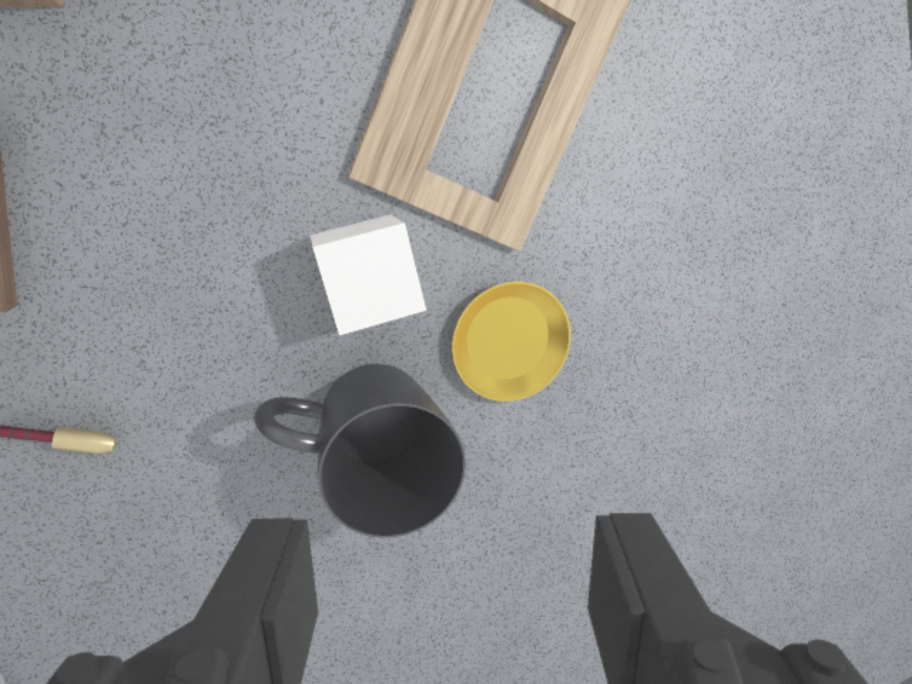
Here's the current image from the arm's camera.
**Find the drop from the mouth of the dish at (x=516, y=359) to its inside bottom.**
roughly 0.4 inches

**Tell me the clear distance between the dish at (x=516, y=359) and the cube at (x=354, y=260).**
roughly 1.3 inches

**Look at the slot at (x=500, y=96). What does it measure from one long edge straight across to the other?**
roughly 1.9 inches

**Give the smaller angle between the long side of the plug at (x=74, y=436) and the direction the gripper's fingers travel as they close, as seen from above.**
roughly 16 degrees

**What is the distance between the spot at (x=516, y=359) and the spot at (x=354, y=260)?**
roughly 5.5 inches

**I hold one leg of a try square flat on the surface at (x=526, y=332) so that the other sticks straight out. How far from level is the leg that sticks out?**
roughly 90 degrees

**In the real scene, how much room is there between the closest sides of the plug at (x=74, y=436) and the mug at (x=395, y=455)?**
roughly 3.5 inches

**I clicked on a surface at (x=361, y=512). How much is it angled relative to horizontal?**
roughly 87 degrees

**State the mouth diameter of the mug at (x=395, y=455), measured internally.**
roughly 2.9 inches

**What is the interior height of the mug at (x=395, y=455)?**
roughly 3.0 inches

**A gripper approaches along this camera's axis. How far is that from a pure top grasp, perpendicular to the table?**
roughly 22 degrees

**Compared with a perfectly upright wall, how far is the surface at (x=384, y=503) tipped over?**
roughly 4 degrees

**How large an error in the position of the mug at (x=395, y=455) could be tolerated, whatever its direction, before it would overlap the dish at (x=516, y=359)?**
roughly 1.0 inches

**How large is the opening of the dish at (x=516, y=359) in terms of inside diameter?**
roughly 3.0 inches

